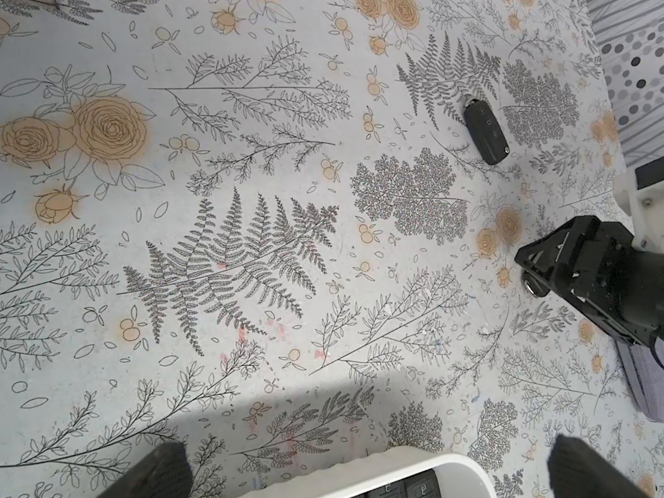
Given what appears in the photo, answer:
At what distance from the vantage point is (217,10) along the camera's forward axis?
0.979ft

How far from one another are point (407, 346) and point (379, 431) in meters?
0.068

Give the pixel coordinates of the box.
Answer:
(342, 475)

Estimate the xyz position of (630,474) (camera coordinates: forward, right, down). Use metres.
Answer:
(0.429, 0.360, 0.254)

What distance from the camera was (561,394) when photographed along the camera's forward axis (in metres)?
0.398

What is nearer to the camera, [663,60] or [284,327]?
[284,327]

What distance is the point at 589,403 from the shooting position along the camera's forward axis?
41.5cm

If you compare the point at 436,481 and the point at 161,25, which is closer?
the point at 161,25

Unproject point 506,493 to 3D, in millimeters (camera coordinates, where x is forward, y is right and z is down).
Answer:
(348, 166, 217)

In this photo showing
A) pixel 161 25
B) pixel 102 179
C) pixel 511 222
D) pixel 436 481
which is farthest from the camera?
pixel 511 222

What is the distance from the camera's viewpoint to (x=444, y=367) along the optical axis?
0.340 metres

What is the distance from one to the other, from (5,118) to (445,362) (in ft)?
1.168

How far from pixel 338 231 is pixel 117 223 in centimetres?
15.5

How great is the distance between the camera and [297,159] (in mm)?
309

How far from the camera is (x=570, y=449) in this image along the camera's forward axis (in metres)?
0.082

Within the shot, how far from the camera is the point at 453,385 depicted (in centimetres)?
34.1

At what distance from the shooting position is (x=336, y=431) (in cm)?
29.2

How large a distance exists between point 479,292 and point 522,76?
268 mm
